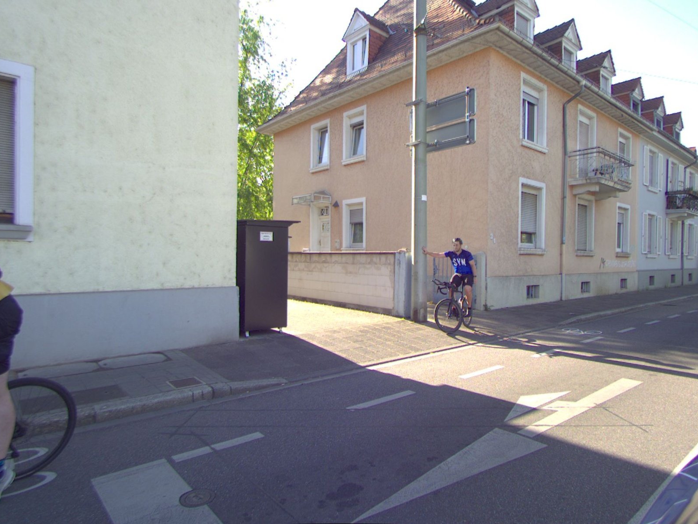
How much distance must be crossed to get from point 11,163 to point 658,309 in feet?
53.0

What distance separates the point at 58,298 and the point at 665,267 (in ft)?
88.4

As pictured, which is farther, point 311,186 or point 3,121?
point 311,186

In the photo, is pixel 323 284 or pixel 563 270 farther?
pixel 563 270

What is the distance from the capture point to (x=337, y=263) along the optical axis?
11.8m

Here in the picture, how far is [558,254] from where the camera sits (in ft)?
49.0

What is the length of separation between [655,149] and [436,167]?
15.9 meters

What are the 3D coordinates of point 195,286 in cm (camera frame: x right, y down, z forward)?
(-238, 37, 670)

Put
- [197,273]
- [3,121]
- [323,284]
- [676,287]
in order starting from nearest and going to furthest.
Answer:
[3,121]
[197,273]
[323,284]
[676,287]

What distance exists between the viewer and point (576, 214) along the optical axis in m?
15.8

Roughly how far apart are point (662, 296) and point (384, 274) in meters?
13.0

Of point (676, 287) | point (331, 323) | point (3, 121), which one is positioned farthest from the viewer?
point (676, 287)

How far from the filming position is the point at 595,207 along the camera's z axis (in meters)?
17.0

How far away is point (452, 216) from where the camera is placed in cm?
1308

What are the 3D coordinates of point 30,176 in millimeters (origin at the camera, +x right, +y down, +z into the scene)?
(-3977, -1031, 5361)

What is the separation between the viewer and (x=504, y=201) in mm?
12660

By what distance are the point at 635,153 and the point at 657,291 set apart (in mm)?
6070

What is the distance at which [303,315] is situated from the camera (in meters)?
9.94

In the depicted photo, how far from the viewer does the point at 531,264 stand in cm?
1375

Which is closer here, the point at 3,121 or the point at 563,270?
the point at 3,121

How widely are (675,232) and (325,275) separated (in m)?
23.4

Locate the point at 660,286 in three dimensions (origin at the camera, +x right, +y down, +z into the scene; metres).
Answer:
(15.55, 1.19, 21.82)

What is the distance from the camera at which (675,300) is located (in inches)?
647
